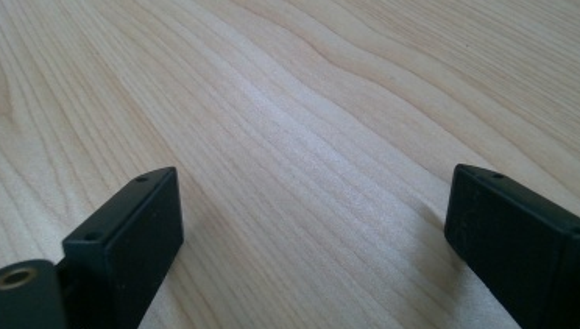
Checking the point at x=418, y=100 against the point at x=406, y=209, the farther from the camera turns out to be the point at x=418, y=100.
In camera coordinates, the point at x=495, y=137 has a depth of 0.12 metres.
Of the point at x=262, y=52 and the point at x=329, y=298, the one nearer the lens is the point at x=329, y=298.
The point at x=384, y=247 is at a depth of 0.10 metres.
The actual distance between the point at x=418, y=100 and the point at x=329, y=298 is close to 0.08 metres.
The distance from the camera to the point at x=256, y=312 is 0.09 metres.
